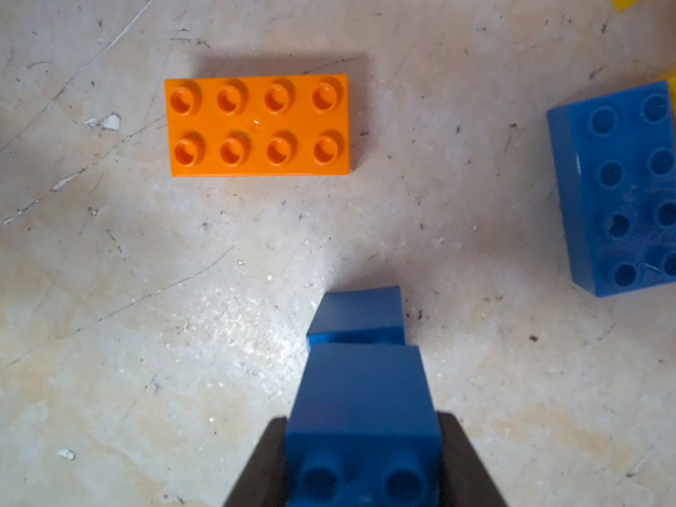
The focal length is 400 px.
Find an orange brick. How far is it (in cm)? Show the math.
Position in the image: (253, 124)
Opposite edges: (167, 127), (348, 124)
Span in pixels = sqrt((348 - 167)**2 + (127 - 124)**2) = 181 px
True span ~ 6.5 cm
Depth = focal length * true span / span in pixels = 400 * 6.5 / 181 = 14.4 cm
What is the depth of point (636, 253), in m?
0.139
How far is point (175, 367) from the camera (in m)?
0.174
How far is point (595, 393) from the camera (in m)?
0.166
